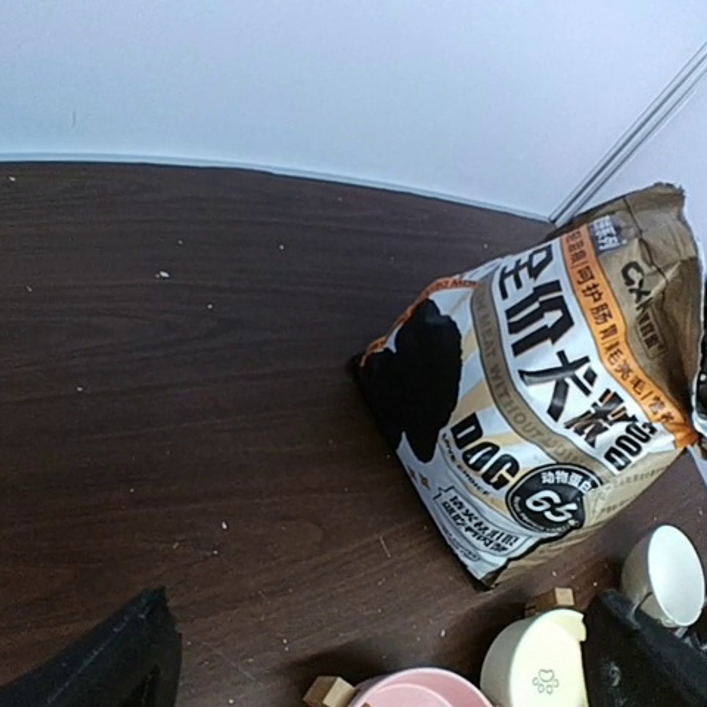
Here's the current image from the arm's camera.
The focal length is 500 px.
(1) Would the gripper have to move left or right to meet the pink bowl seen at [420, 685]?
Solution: Right for the pink bowl seen at [420, 685].
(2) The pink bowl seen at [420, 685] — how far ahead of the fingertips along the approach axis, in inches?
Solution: The pink bowl seen at [420, 685]: 4.6 inches.
